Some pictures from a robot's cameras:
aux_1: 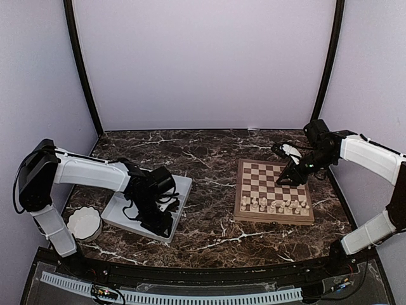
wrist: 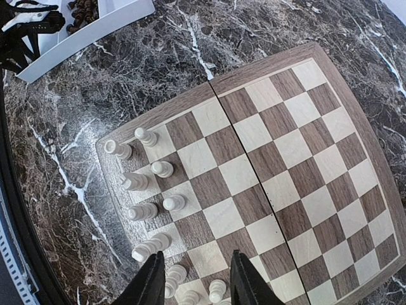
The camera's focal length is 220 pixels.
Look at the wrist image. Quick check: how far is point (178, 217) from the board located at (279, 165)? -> 10.6 cm
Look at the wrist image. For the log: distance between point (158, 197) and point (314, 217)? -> 15.0 cm
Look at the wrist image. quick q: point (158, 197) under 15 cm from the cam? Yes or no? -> No
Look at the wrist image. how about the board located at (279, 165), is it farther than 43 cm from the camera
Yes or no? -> No
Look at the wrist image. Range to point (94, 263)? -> 22.7 cm
